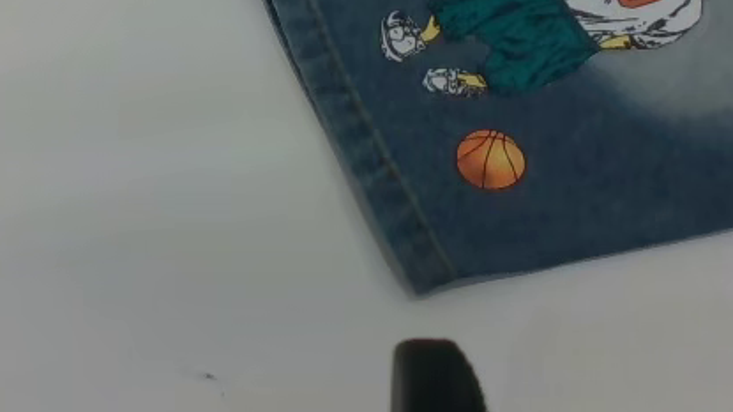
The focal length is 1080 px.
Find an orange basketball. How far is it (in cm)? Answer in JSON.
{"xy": [488, 158], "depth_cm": 40.0}
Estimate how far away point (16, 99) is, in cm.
43.4
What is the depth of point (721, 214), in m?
0.383
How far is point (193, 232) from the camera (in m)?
0.396
